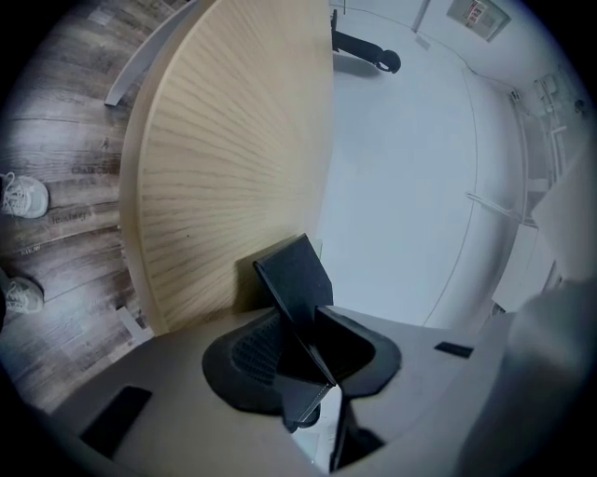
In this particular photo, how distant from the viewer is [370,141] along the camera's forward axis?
866 mm

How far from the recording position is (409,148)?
816mm

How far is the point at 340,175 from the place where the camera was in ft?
3.148

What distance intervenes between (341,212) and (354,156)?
0.435m

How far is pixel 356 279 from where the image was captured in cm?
108.9

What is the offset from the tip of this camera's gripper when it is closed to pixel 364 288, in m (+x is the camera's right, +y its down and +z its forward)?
(0.543, 0.385, 0.984)

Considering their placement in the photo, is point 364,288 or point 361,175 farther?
point 364,288

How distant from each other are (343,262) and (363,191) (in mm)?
562

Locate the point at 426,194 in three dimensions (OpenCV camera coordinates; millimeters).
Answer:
(998, -334, 857)

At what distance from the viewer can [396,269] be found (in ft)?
3.331

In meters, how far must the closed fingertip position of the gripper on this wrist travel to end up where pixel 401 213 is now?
1.147

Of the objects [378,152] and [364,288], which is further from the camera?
[364,288]

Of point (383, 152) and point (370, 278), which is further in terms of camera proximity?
point (370, 278)

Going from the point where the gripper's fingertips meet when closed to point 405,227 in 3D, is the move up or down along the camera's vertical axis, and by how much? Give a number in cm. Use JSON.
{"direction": "up", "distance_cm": 12.3}

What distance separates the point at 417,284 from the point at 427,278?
0.375 ft

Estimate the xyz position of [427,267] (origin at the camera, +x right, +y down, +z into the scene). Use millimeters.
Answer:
(1115, 271, 960)

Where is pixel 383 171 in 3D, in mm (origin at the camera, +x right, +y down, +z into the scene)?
(624, -480, 896)

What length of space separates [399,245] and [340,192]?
0.627m

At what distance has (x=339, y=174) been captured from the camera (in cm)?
96.0

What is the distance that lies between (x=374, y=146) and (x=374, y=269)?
95.7 centimetres

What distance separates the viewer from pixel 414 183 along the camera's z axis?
0.863 m

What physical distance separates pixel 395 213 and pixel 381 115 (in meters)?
0.786

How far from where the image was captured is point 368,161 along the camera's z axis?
2.959 ft

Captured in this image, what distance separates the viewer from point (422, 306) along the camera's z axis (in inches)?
40.55
